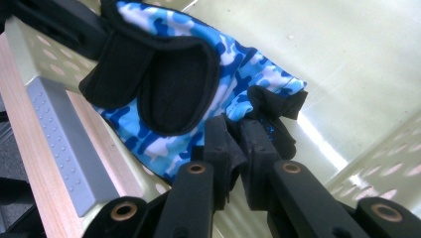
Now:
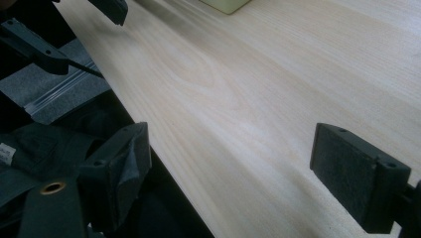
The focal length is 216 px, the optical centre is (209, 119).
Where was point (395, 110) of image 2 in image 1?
out of view
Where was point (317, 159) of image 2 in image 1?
on the gripper
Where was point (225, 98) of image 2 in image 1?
out of view
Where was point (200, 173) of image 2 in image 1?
out of view
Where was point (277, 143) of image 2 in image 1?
out of view
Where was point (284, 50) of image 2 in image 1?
out of view
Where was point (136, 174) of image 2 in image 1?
on the gripper
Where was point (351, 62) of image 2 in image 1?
out of view
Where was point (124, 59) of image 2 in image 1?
out of view
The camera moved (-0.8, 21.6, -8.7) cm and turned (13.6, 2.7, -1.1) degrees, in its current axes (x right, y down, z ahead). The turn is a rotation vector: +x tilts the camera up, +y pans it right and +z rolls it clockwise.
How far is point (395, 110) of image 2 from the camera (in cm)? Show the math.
In image 1: out of view, so can't triangulate
Depth by eye ≈ 12.7 cm
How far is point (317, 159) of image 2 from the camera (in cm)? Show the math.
In image 1: it moves with the camera, so can't triangulate
Depth by eye ≈ 9.2 cm
